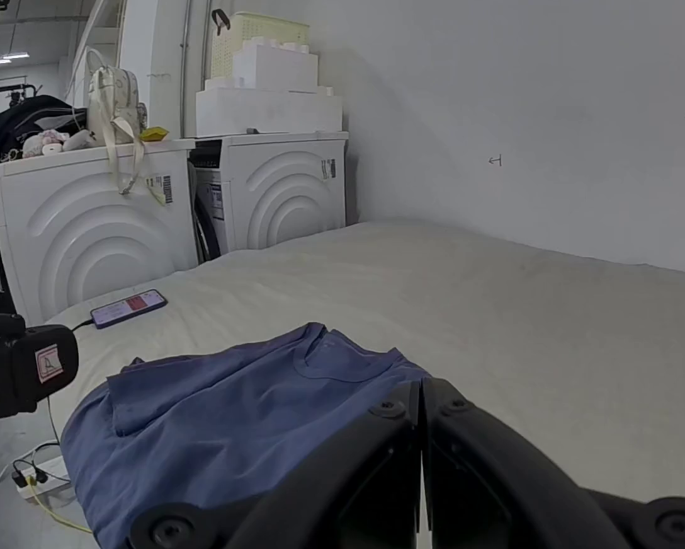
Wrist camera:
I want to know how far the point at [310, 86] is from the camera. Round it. Around 1.25 metres.
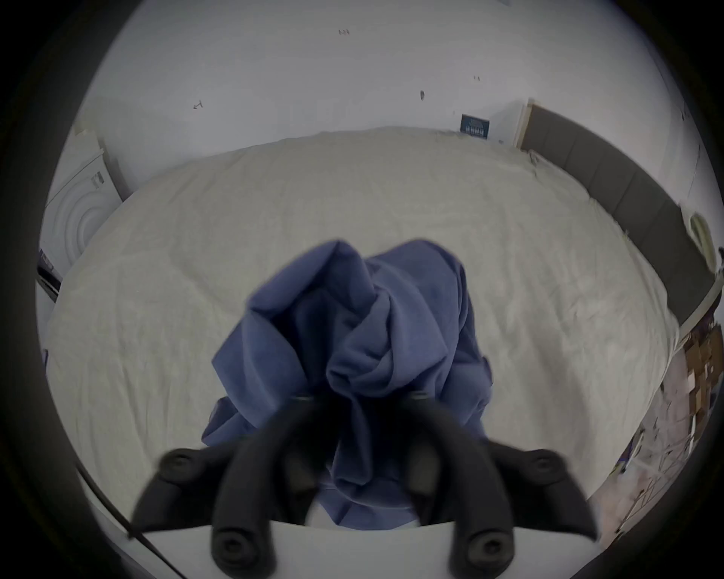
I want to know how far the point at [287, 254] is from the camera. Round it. Around 0.26 metres.
